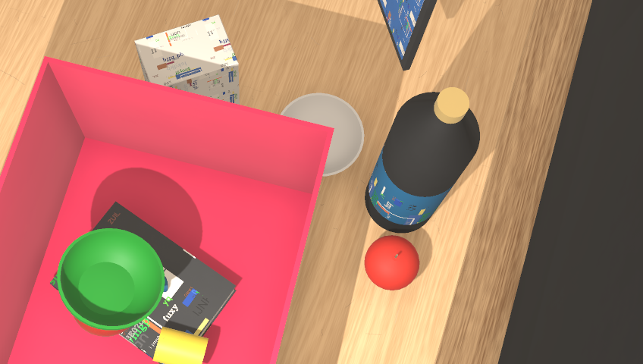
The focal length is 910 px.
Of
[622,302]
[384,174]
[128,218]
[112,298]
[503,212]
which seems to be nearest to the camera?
[112,298]

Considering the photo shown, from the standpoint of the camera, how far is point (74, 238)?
1082mm

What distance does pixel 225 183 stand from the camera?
43.95 inches

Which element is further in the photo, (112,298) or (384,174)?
(384,174)

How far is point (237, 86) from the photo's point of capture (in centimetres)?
104.8

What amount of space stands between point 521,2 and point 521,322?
749 mm

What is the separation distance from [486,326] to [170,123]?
3.484ft

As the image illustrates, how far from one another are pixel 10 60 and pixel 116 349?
0.39 meters

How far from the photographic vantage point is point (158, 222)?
1.09 m

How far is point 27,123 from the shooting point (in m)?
0.90

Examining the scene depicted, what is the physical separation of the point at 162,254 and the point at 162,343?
11.4cm

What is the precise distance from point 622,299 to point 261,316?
50.9 centimetres

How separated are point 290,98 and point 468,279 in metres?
0.86

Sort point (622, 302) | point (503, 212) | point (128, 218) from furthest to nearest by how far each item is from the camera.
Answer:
point (503, 212), point (622, 302), point (128, 218)

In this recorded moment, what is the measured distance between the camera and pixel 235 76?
1020 mm

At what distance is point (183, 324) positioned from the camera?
3.384 ft

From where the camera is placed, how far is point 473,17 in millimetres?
1215

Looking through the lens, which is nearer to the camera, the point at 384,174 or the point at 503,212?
the point at 384,174

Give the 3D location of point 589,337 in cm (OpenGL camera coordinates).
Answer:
(38.9, -22.6, -132.4)

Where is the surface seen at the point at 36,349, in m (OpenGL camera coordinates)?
(-0.326, -0.191, -1.040)

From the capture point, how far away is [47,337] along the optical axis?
1045mm

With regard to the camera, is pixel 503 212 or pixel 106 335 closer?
pixel 106 335

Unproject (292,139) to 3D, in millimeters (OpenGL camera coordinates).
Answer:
(-31, 45, -958)
